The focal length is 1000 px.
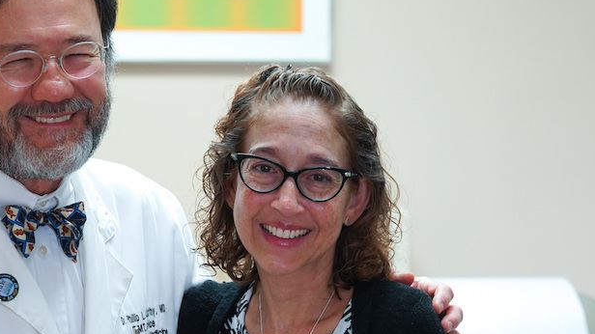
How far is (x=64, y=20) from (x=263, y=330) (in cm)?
55

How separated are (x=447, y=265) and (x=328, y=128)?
1.48m

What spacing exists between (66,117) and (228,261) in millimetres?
379

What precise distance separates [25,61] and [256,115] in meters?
0.34

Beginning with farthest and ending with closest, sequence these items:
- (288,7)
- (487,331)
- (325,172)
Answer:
1. (288,7)
2. (487,331)
3. (325,172)

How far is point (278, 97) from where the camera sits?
150 centimetres

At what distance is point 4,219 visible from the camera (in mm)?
1483

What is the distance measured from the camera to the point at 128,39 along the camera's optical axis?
2721 mm

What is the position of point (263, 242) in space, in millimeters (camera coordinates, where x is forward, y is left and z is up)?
(1470, 50, -111)

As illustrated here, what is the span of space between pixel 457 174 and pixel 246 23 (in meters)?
0.73

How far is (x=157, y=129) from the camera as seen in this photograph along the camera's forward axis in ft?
9.08

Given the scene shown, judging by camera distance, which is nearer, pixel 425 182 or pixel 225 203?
pixel 225 203

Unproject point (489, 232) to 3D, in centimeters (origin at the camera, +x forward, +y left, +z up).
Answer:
(286, -55, -19)

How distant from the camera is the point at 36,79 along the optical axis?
1.43 meters

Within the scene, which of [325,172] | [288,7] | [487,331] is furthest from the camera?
[288,7]

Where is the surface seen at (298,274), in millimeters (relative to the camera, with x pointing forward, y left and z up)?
(1539, -2, -165)

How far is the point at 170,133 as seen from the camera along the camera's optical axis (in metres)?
2.77

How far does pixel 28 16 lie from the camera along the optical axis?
4.63 feet

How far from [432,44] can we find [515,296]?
0.88 metres

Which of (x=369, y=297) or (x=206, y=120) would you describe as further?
(x=206, y=120)

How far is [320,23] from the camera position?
2760 millimetres

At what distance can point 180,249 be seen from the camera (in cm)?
177

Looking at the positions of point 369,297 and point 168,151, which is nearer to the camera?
point 369,297
